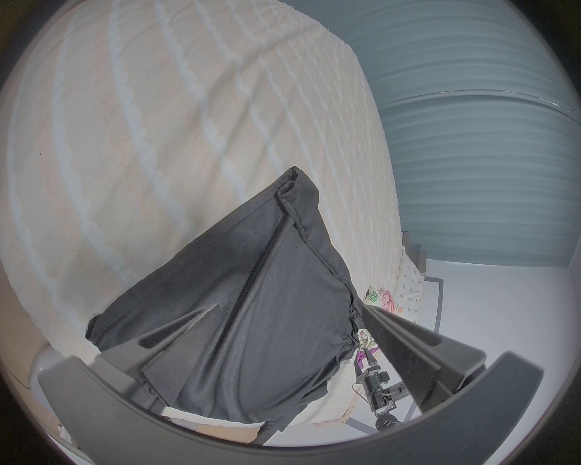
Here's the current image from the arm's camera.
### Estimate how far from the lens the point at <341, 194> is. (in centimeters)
Depth: 36.2 centimeters.

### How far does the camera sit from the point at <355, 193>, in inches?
Estimated at 16.7 inches.

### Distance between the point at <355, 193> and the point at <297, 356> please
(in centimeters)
Straight line: 43.3 centimeters.

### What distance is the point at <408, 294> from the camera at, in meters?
Approximately 1.054 meters.

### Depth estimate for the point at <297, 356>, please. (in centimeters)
26.5 centimeters or so.

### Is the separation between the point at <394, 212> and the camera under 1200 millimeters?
Yes.

